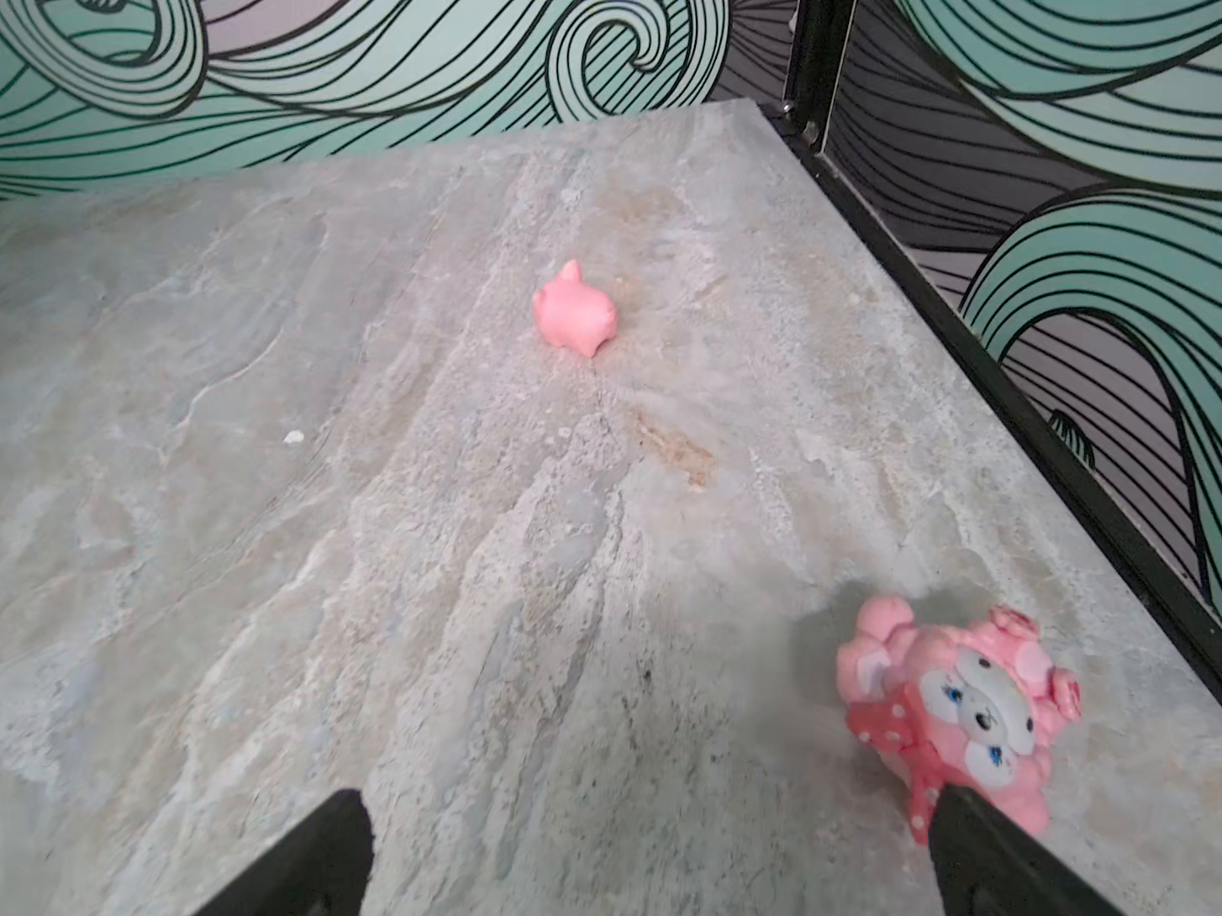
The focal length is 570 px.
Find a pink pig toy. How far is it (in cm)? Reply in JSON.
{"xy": [964, 702], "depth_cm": 15.1}
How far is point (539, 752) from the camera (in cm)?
18.2
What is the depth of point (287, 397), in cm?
27.1
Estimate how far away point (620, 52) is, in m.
0.428
